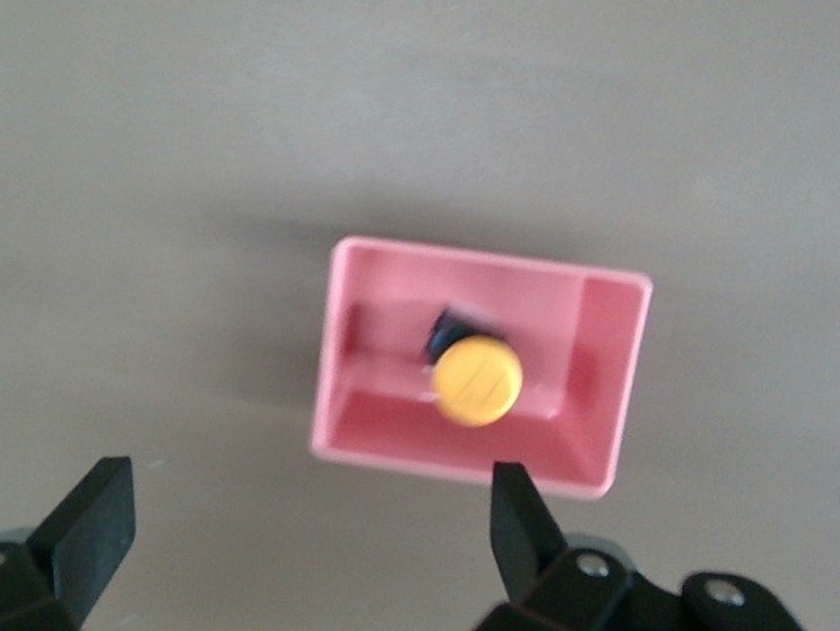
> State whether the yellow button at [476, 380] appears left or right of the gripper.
right
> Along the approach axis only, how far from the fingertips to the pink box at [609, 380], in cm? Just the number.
13.3
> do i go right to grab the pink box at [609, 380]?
Yes
